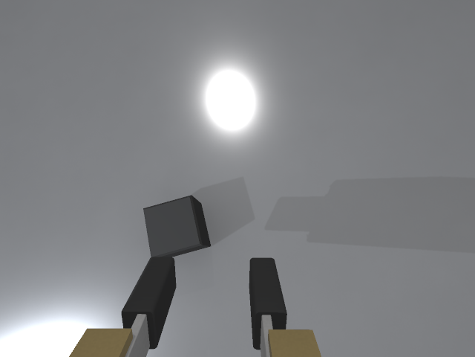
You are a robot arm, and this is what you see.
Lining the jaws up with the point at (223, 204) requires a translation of 2 mm right and 6 mm up.
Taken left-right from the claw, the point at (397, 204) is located 115 mm right.
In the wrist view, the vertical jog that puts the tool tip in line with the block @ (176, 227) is 5 mm up.
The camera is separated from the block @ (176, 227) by 149 mm.
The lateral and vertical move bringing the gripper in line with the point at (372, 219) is 98 mm right and 1 mm up.
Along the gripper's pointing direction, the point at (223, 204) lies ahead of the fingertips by 66 mm.
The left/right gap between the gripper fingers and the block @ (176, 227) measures 23 mm left.
